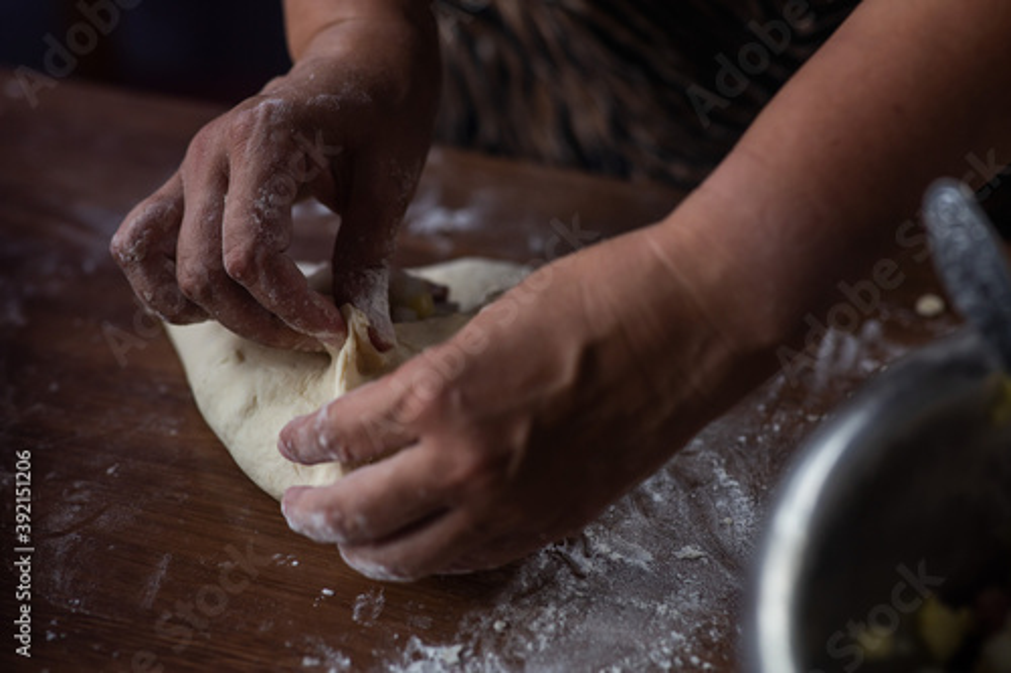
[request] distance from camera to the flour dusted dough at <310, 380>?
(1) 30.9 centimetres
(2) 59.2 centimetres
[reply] 2
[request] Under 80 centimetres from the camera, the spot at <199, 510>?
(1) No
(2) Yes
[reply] 2
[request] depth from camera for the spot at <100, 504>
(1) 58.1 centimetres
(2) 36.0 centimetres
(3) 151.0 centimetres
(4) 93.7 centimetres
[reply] 1
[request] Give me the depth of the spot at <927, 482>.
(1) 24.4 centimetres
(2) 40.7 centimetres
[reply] 2
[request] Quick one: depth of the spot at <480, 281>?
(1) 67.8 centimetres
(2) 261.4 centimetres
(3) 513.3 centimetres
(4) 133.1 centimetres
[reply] 1
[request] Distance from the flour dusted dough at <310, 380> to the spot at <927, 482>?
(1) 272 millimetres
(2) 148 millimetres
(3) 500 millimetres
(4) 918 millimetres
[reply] 1
